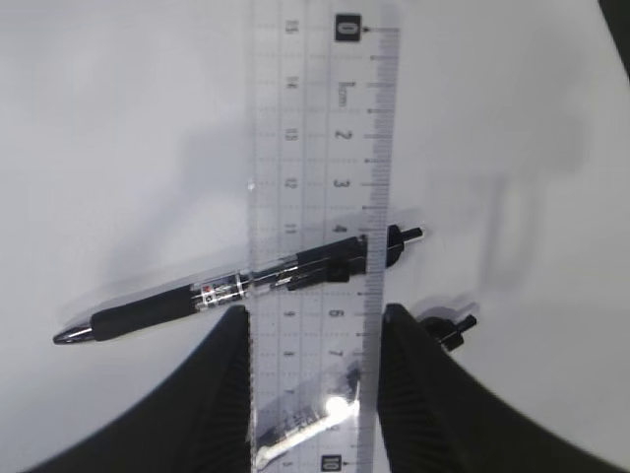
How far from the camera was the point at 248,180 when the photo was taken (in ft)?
0.634

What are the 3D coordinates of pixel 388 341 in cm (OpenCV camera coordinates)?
(1.5, 2.6, 10.1)

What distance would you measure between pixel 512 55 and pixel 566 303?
107 millimetres

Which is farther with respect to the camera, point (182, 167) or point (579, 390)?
point (579, 390)

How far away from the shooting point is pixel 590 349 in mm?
213

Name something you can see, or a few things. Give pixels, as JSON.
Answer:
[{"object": "clear ruler", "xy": [325, 127]}]

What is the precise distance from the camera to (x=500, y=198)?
0.666ft

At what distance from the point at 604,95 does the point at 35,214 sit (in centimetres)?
23.4

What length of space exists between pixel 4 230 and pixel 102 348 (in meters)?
0.059

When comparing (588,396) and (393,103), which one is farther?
(588,396)

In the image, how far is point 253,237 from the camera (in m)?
0.194

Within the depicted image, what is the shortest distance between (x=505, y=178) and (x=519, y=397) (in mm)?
96

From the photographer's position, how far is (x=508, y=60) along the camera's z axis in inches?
7.78

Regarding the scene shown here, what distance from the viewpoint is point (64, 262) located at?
0.190m

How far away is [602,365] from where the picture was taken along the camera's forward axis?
0.214 m

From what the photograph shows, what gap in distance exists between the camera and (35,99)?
18.4 centimetres

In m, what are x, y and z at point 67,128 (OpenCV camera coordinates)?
(-0.095, -0.034, 0.186)
